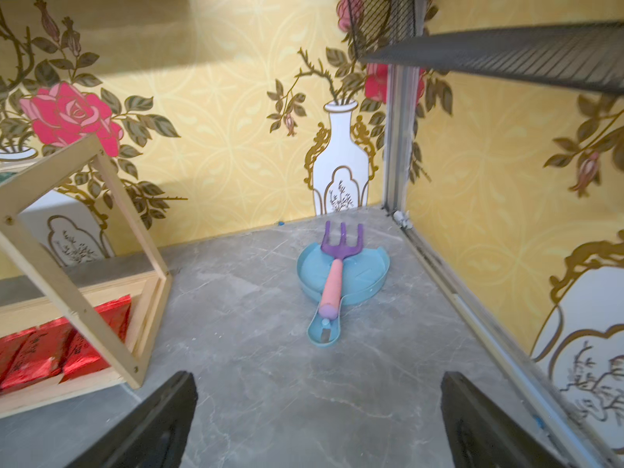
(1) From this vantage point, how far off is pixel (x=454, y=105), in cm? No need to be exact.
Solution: Depth: 39 cm.
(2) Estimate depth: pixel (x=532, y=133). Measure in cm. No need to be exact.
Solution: Looks like 28 cm.
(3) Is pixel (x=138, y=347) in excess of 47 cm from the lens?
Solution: no
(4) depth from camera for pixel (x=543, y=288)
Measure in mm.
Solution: The camera is 297 mm from pixel (x=543, y=288).
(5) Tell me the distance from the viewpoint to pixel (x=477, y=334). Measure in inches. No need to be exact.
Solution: Depth: 13 in.
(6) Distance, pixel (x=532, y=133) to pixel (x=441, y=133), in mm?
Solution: Straight line: 161 mm.
